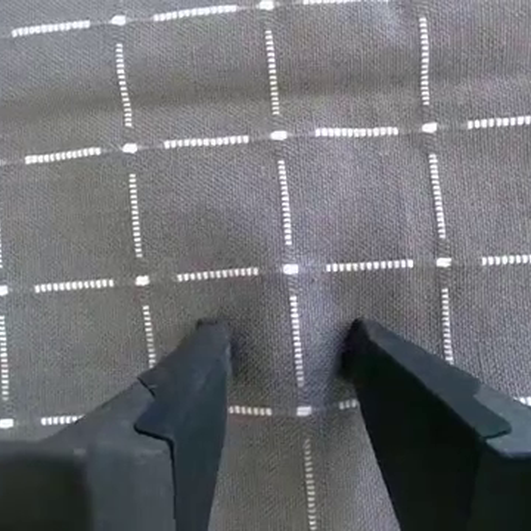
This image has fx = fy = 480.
Prompt: How far left/right, up/down and in/out from the fingertips is the cloth seen at column 96, row 171, in inches?
Response: left by 2.0 inches, up by 1.5 inches, forward by 0.7 inches

